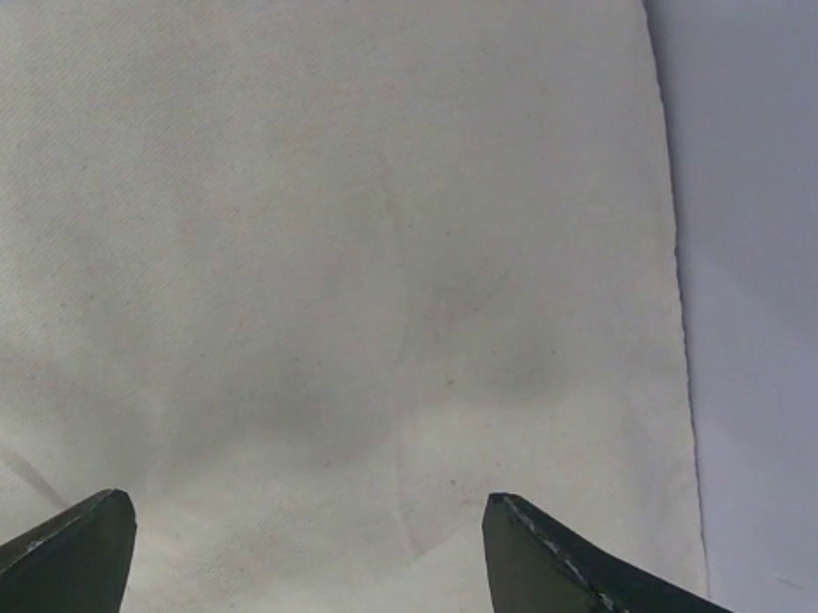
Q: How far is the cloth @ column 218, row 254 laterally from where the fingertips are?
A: Left by 19 mm.
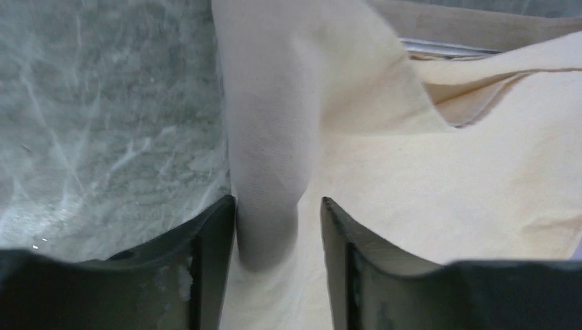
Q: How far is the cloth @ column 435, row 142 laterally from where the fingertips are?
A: Right by 120 mm.
